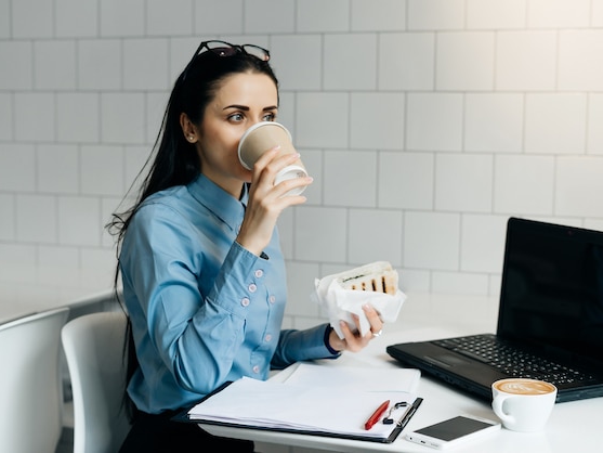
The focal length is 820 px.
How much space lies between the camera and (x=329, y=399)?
124cm

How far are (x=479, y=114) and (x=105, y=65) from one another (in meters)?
1.17

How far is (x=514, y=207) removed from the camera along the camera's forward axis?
2.26m

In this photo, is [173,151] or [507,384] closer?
[507,384]

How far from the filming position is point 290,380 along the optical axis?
4.55ft

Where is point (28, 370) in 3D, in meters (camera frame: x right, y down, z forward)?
(-0.55, 0.29, 1.66)

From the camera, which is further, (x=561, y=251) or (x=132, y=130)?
(x=132, y=130)

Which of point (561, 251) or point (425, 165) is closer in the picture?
point (561, 251)

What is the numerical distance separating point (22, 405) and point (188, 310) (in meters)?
0.54

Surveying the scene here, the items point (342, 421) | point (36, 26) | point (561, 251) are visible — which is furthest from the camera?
point (36, 26)

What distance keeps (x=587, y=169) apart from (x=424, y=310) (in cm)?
59

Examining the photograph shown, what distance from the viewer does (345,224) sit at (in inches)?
94.8

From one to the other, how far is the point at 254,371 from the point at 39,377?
495 millimetres

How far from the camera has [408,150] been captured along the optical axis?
7.65 feet

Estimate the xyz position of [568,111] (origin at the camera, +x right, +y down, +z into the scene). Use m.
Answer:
(0.71, -0.31, 2.19)

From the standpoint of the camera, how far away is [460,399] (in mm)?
1301

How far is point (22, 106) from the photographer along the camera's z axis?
2706 millimetres

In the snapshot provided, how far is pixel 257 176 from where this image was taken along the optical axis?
1305 millimetres

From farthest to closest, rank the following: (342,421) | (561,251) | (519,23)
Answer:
(519,23) → (561,251) → (342,421)

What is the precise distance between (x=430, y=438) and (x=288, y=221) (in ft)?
4.65

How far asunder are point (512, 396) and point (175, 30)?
5.71ft

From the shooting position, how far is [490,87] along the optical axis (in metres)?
2.24

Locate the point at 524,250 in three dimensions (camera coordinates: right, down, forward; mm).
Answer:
(430, 47, 1580)
